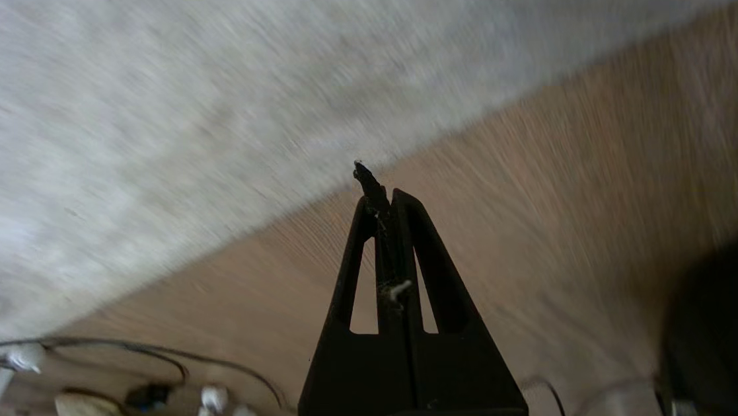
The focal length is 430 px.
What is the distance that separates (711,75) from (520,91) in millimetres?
127

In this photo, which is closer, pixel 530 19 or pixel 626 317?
pixel 530 19

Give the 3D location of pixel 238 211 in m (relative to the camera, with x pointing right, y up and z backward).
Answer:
(-0.125, -0.003, -0.406)

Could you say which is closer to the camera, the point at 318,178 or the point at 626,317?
the point at 318,178

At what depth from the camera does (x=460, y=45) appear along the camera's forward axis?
27.3 centimetres

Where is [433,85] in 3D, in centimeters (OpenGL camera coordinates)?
(4.3, 8.3, -29.5)

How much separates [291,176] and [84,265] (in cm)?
31.2

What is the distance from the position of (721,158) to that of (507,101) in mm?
195

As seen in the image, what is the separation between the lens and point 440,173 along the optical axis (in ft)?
1.223

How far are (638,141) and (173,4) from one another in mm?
345

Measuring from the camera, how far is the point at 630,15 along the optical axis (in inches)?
10.08

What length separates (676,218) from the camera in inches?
16.27

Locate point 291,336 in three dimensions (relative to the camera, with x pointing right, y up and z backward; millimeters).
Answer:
(-119, -196, -646)

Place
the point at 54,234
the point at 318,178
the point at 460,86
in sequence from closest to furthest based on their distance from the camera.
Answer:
the point at 460,86 → the point at 318,178 → the point at 54,234

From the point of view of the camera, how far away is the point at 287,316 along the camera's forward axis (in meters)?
0.594

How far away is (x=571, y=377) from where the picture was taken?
726 mm

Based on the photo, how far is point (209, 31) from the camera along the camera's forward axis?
0.266m

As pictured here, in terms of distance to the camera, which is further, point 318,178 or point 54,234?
point 54,234

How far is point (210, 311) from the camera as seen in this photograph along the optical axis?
0.575 m

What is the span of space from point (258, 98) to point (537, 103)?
0.199 meters

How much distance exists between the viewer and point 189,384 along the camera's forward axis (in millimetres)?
829

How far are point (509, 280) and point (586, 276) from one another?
0.084 m

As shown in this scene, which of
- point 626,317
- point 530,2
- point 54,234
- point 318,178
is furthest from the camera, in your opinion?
point 626,317
